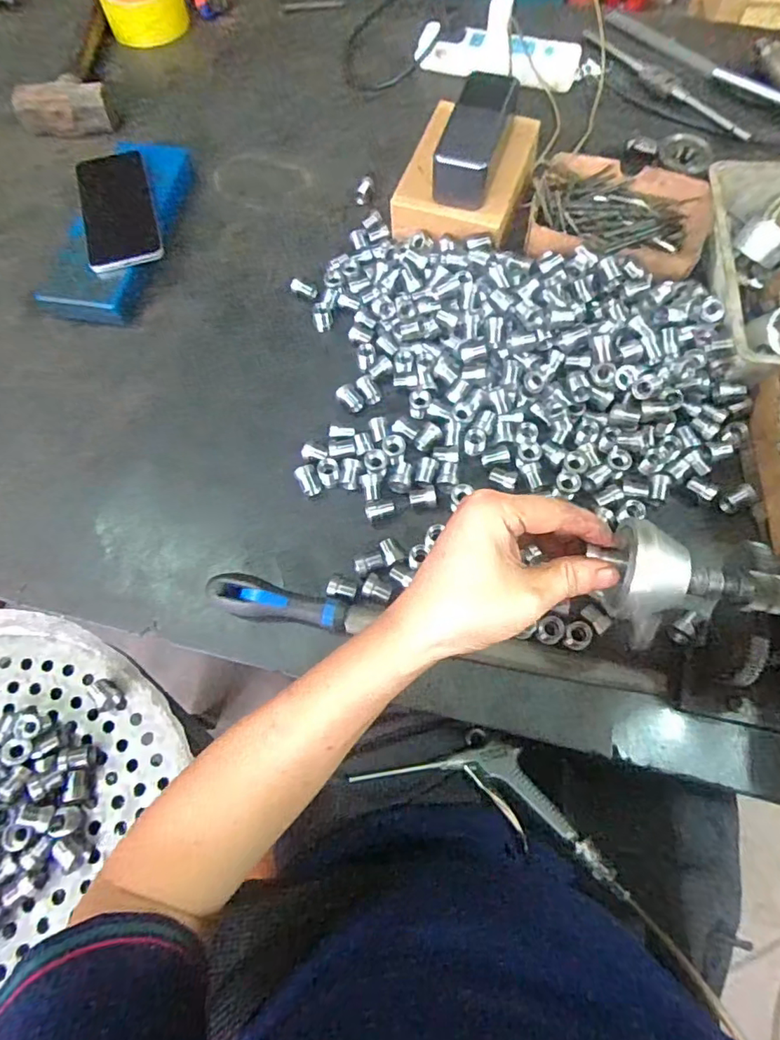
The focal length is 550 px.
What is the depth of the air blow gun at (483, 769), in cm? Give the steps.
Endpoints: (350, 776), (631, 899)
Physical size ~ 28.4 cm
Size in the image = sqrt((631 - 350)**2 + (899 - 776)**2) = 307 px
Distance = focal length * physical size / size in the image = 550 * 28.4 / 307 = 50.9 cm
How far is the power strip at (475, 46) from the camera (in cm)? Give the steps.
Endpoints: (417, 46), (581, 70)
Physical size ~ 21.4 cm
Size in the image = sqrt((581 - 417)**2 + (70 - 46)**2) = 166 px
Distance = focal length * physical size / size in the image = 550 * 21.4 / 166 = 70.9 cm
